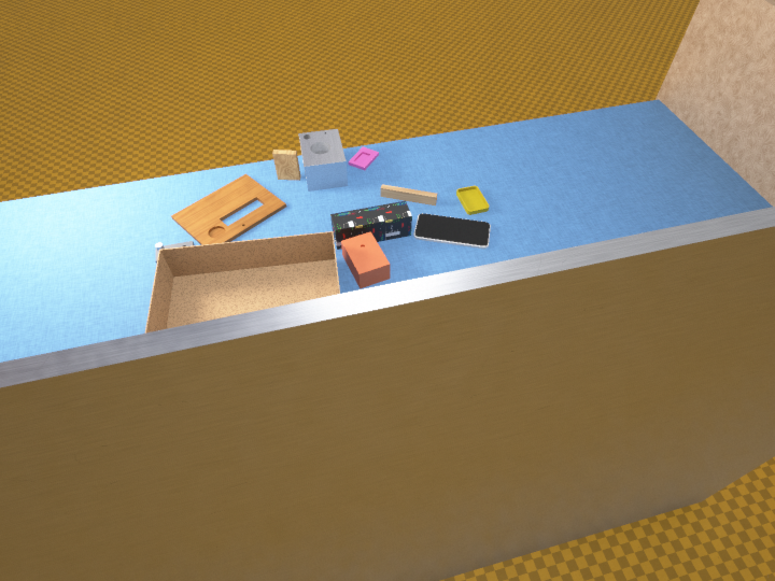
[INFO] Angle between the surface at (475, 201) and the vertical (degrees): 89°
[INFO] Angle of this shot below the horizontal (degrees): 52°
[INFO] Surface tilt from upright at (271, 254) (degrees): 0°
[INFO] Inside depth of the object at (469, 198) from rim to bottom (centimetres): 0.8 cm
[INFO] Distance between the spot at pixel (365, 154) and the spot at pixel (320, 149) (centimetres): 11.9 cm
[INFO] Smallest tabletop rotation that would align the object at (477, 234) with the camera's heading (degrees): 79°
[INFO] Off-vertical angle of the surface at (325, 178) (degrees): 0°
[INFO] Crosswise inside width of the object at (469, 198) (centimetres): 4.6 cm
